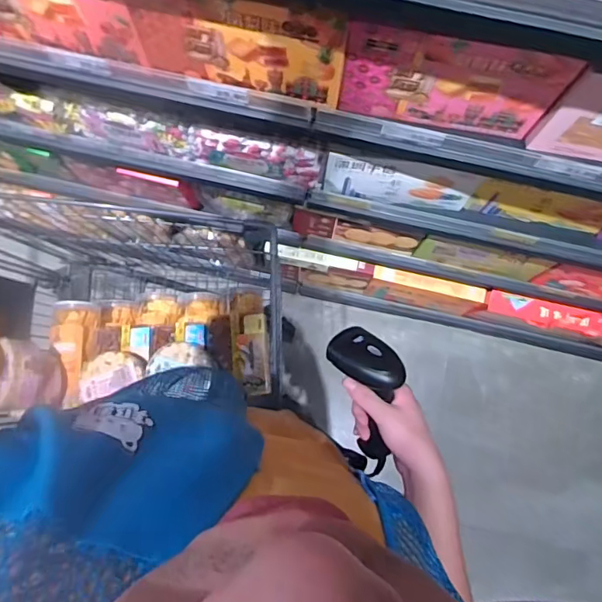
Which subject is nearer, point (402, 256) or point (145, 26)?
point (145, 26)

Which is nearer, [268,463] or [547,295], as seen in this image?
[268,463]

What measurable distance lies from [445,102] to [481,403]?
120.3 centimetres

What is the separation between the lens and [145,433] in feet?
1.11

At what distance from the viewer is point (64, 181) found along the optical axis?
4.596 feet

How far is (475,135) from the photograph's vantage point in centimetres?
80.2

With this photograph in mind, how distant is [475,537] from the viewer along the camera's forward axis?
1540mm

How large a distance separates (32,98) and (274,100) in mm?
517

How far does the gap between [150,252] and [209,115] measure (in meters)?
0.51

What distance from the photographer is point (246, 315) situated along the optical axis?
1.10 metres

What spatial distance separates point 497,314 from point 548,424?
0.53 m

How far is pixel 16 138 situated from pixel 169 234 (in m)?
0.47

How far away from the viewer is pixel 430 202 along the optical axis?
1.02 meters

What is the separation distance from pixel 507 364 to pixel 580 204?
83.8cm

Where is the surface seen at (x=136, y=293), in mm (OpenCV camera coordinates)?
(-432, -19, 1363)

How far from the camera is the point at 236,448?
380 mm

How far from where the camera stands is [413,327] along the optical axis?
1.72 metres

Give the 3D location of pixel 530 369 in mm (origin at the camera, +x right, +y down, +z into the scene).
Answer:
(744, 223, 1680)

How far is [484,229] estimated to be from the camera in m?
1.10

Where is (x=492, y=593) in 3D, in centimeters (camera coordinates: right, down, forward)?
(55.1, 84.4, 149.1)

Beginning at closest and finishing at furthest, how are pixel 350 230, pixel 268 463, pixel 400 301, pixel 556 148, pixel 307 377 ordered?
pixel 268 463
pixel 556 148
pixel 350 230
pixel 400 301
pixel 307 377

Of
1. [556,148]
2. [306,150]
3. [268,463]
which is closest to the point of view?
[268,463]

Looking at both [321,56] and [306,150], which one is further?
[306,150]
